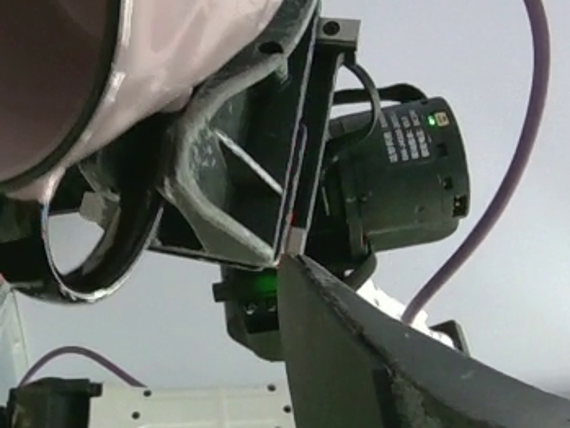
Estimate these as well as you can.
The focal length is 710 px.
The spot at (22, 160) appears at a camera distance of 12.5 centimeters.
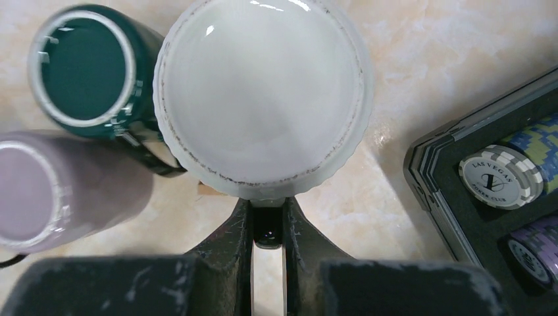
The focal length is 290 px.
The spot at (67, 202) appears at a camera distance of 18.1 centimeters.
